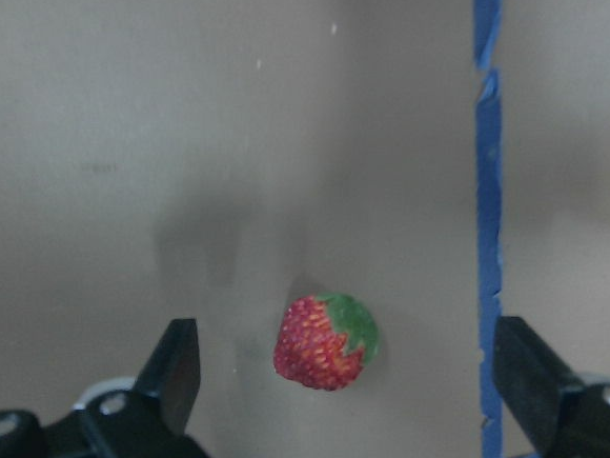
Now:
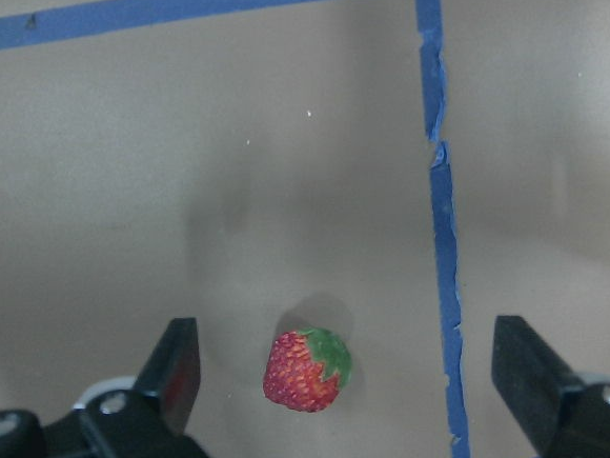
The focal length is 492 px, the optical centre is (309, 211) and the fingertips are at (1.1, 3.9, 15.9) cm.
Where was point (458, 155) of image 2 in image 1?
[511, 87]
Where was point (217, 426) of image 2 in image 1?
[220, 405]
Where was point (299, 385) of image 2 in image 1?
[317, 360]
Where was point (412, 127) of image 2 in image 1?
[458, 51]
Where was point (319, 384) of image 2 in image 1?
[340, 359]
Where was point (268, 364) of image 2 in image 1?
[280, 335]
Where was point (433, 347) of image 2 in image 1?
[468, 318]
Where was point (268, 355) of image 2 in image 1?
[280, 324]
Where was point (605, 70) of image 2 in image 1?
out of view
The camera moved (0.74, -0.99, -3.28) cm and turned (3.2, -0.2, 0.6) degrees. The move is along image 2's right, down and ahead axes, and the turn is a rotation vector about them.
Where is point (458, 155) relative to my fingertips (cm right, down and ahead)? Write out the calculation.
Same point in image 1: (511, 87)
Lens distortion: small
With the camera's turn undone = (511, 87) rotated by (-3.2, 0.2, -0.6) degrees = (509, 114)
Parallax in x = 509 - 458 = 51 px
Pixels from centre = 509 - 309 = 200 px
Depth = (focal length * move right - pixels from centre * move ahead) / parallax = (492 * 0.74 - 200 * (-3.28)) / 51 = (364.08 - (-656)) / 51 = 1020.08 / 51 = 20.0 cm
Right of the camera = (x - centre x) * depth / focal length = (458 - 309) * 20.0 / 492 = 6.1 cm
Down from the camera = (y - centre y) * depth / focal length = (155 - 211) * 20.0 / 492 = -2.3 cm
From the fingertips = (right, down, depth) - fingertips = (6.1, -2.3, 20.0) - (1.1, 3.9, 15.9) = (5.0, -6.2, 4.1) cm
Between the fingers? no
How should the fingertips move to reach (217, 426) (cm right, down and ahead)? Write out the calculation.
Same point in image 1: (220, 405)
Lens distortion: small
With the camera's turn undone = (220, 405) rotated by (-3.2, 0.2, -0.6) degrees = (222, 438)
Parallax in y = 438 - 426 = 12 px
Pixels from centre = 438 - 211 = 227 px
Depth = (focal length * move down - pixels from centre * move ahead) / parallax = (492 * (-0.99) - 227 * (-3.28)) / 12 = (-487.08 - (-744.56)) / 12 = 257.48 / 12 = 21.5 cm
Right of the camera = (x - centre x) * depth / focal length = (217 - 309) * 21.5 / 492 = -4.0 cm
Down from the camera = (y - centre y) * depth / focal length = (426 - 211) * 21.5 / 492 = 9.4 cm
From the fingertips = (right, down, depth) - fingertips = (-4.0, 9.4, 21.5) - (1.1, 3.9, 15.9) = (-5.1, 5.5, 5.6) cm
Between the fingers? no
